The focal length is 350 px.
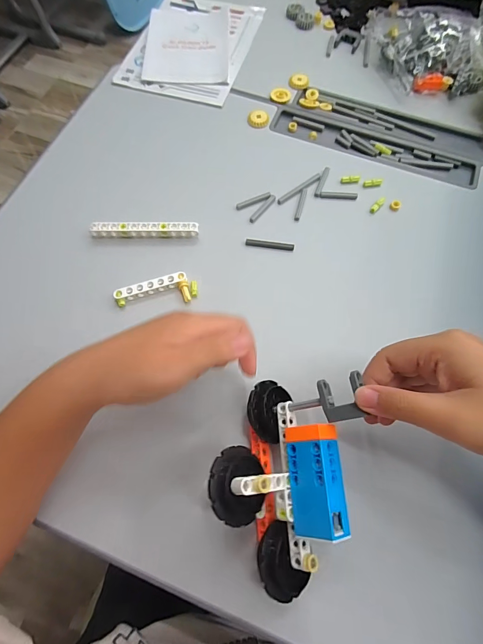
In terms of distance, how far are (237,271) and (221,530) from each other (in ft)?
0.74

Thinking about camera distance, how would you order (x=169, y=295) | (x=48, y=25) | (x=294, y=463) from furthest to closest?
1. (x=48, y=25)
2. (x=169, y=295)
3. (x=294, y=463)

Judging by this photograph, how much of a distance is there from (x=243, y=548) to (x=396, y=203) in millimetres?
355

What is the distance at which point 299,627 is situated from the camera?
0.802 feet

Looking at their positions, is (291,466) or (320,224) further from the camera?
(320,224)

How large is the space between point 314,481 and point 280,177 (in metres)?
0.30

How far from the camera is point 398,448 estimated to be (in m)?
0.29

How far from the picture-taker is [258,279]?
34.3 centimetres

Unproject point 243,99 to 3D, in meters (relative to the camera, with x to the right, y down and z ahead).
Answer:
(0.003, -0.269, 0.420)

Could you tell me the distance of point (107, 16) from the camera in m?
1.34

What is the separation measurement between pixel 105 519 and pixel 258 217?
305mm

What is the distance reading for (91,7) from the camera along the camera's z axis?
135.3 cm

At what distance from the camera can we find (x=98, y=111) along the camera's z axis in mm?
401

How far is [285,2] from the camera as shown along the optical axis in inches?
19.33

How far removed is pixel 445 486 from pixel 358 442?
7.2cm

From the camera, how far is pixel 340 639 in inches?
9.53

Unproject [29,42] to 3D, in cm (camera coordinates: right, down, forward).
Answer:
(-77.3, -102.2, 126.7)

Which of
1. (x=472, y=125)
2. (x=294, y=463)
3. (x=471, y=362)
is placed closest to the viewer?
(x=471, y=362)

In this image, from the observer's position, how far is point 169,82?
42.9 centimetres

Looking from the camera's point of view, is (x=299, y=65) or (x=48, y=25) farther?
(x=48, y=25)

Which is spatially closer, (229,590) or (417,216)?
(229,590)

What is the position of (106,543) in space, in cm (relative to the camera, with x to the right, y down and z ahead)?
(-10.2, 16.7, 26.2)

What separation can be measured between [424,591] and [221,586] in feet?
0.50
